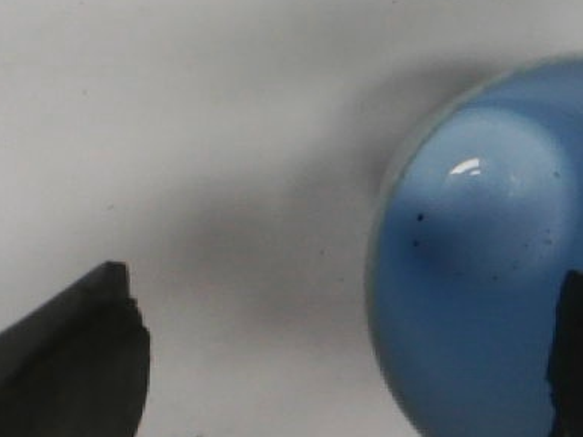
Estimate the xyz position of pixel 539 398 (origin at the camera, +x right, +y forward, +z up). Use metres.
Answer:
(0.054, 0.161, -0.039)

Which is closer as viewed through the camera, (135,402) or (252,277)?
(135,402)

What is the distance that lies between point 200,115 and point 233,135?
0.010m

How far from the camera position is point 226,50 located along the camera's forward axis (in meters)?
0.199

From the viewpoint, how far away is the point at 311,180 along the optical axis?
0.669 feet

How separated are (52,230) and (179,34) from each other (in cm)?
6.3

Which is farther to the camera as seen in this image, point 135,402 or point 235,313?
point 235,313

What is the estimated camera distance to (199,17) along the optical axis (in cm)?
19.8

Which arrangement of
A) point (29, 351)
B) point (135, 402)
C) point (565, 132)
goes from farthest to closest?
point (565, 132)
point (135, 402)
point (29, 351)

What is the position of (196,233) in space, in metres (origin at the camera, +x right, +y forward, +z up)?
(-0.026, 0.207, -0.004)

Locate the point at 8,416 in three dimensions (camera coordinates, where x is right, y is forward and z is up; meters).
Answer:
(-0.028, 0.081, -0.020)

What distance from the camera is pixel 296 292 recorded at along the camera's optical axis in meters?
0.209

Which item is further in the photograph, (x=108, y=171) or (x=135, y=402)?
(x=108, y=171)

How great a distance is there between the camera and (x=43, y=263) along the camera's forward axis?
209mm

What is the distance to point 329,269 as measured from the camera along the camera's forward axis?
20.8 cm

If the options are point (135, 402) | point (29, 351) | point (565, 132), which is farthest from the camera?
point (565, 132)

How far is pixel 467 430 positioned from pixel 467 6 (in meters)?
0.111

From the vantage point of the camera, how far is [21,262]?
0.209 m

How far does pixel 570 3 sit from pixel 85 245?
147mm

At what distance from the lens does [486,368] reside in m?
0.176

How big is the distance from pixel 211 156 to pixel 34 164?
4.6 cm

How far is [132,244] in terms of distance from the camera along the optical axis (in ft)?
0.682

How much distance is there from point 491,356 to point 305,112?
79 millimetres
